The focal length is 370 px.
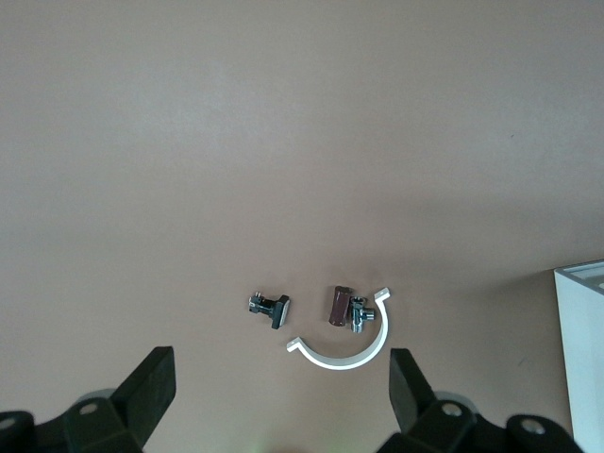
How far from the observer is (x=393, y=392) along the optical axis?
0.144 meters

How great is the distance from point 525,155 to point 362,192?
0.254m

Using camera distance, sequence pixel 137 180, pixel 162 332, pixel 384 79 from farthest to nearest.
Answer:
pixel 162 332
pixel 137 180
pixel 384 79

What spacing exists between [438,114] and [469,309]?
32.3 centimetres

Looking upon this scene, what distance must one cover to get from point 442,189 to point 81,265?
62.5 cm

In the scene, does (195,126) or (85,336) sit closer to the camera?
(195,126)

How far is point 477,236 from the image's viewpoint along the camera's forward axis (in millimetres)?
588

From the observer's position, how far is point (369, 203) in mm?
588

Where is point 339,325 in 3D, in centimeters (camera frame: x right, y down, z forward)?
(5.7, 15.7, 60.7)

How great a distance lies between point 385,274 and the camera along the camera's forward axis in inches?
24.00

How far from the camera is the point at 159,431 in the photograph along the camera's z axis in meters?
0.696

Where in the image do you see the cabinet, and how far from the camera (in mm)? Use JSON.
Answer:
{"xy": [585, 350], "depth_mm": 548}

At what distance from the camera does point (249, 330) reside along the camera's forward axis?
0.644 metres

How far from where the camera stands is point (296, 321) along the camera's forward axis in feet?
2.085

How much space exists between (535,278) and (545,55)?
344 millimetres

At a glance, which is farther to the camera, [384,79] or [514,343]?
[514,343]

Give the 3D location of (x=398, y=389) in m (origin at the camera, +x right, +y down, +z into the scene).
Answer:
(0.036, 0.061, 0.139)

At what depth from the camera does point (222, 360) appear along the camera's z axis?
0.659 m
